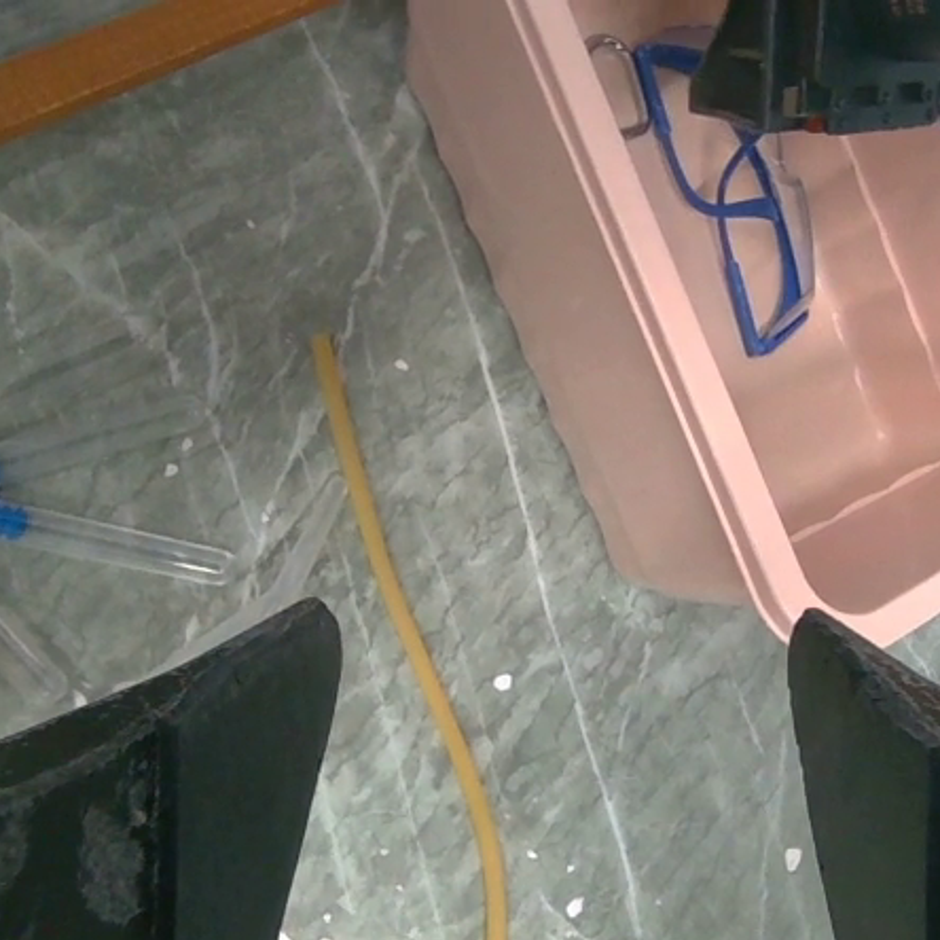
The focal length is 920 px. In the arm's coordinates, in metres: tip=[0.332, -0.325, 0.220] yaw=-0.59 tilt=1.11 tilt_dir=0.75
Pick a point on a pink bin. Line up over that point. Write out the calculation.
Pink bin: pixel (841, 475)
Going straight down, the gripper lands at: (344, 648)
Offset right in the picture ≈ 0.226 m
Offset up in the picture ≈ 0.087 m
Picture right, in the arm's axes = (cos(yaw), sin(yaw)) = (cos(-0.59), sin(-0.59)) = (0.831, -0.556)
Picture up, in the arm's axes = (-sin(yaw), cos(yaw)) = (0.556, 0.831)
Move = offset right × picture right + offset up × picture up = 0.226 × (0.831, -0.556) + 0.087 × (0.556, 0.831) = (0.236, -0.053) m
Goal = tip + move = (0.332, -0.325) + (0.236, -0.053) = (0.568, -0.378) m
Distance to move = √(0.236² + (-0.053)²) = 0.242 m
Lined up already (within 0.02 m)? 0.242 ≥ 0.02, so no
